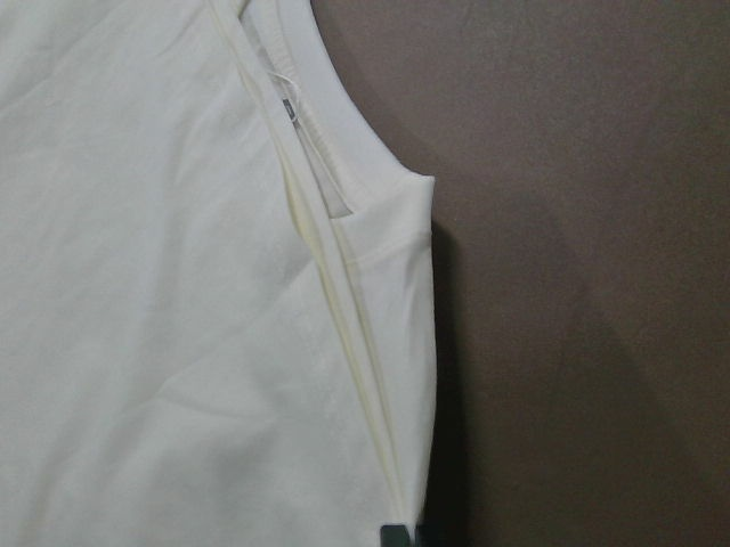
* **the spot at pixel (585, 448) depth estimate:** 0.187 metres
* **closer to camera (the spot at pixel (439, 146) vs the spot at pixel (9, 520)):** The spot at pixel (439, 146)
* **lens-to-spot at pixel (461, 335) distance:** 0.209 metres
